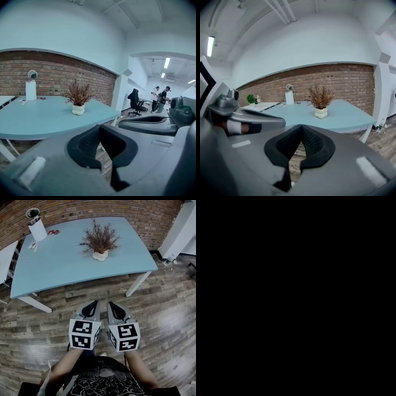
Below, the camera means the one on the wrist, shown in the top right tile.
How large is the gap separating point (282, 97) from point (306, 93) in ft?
1.778

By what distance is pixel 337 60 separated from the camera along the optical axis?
71.8 cm

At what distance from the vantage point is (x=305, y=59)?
2.911 feet

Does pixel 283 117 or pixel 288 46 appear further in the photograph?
pixel 288 46

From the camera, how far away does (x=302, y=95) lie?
3.739 feet

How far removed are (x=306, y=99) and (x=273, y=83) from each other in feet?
2.819

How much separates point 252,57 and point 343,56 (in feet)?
7.367

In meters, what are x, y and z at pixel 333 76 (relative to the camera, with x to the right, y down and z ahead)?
(0.636, -0.398, 0.897)

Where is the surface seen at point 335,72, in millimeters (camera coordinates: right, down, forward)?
(678, -468, 870)

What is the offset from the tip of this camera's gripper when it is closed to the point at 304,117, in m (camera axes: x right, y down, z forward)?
(0.060, 0.119, 0.372)

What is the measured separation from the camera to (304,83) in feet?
3.567

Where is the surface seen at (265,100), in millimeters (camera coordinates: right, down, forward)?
(-875, 60, 1483)

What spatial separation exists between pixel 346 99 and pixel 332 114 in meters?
0.755

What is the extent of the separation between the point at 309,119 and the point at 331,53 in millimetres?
1064

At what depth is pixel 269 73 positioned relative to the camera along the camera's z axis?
117.9 cm

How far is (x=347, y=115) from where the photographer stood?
0.371 m

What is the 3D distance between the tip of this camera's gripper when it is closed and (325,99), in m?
0.330

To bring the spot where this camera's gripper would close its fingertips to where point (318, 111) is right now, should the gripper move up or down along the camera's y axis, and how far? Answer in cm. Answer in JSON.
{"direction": "down", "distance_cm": 5.3}

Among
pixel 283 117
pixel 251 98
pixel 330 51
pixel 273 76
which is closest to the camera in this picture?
pixel 283 117

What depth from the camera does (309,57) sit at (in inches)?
33.75

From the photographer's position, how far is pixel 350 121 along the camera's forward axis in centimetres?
29.3

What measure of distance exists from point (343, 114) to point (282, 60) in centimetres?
127.7

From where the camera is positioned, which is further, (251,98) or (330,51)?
(251,98)

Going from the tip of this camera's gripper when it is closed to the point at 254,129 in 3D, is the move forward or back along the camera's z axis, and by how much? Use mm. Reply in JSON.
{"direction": "back", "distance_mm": 35}

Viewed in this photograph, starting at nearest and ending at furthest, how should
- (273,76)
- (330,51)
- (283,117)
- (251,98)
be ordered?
1. (283,117)
2. (330,51)
3. (251,98)
4. (273,76)

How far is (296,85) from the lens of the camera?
114.2 cm

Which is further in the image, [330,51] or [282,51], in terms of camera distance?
[282,51]
